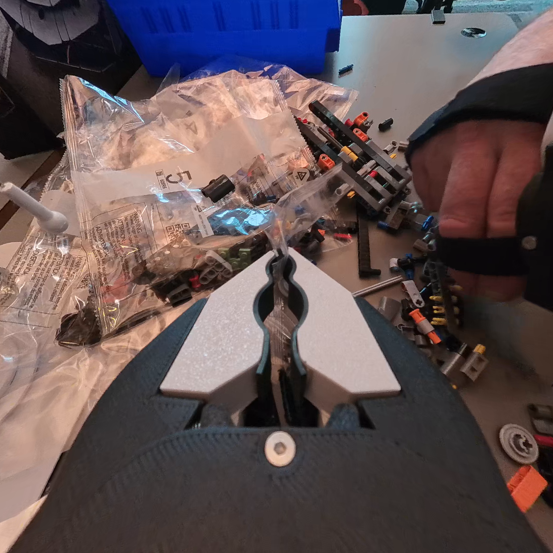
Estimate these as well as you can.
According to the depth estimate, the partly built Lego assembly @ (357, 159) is 0.221 meters from the camera.
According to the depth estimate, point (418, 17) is 0.417 meters from the camera.
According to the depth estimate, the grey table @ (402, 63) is 0.352 meters from the camera.
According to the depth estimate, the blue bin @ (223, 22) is 0.313 meters from the camera.
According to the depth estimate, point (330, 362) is 0.070 meters from the camera.
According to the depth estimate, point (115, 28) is 0.359 meters from the camera.
